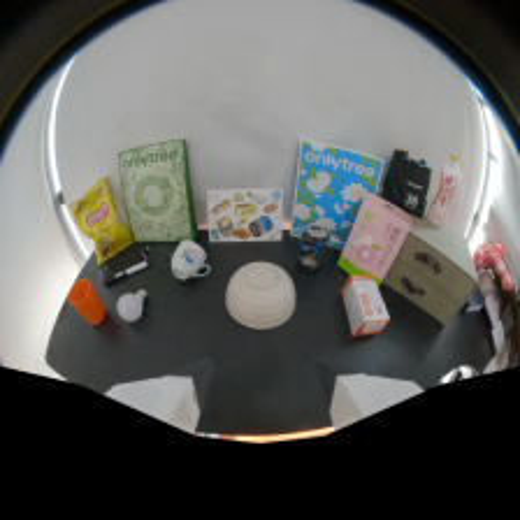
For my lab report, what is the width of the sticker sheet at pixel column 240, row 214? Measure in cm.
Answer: About 14.2 centimetres, judging by the image.
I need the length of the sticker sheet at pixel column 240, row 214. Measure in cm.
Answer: Roughly 19.9 centimetres.
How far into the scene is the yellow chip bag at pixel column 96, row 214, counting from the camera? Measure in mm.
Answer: Roughly 428 millimetres from the viewpoint.
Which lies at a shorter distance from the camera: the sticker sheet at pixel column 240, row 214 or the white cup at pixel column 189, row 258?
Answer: The nearer one is the white cup.
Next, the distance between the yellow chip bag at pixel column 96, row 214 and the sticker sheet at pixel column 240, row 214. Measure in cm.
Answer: About 43.4 centimetres, straight-line.
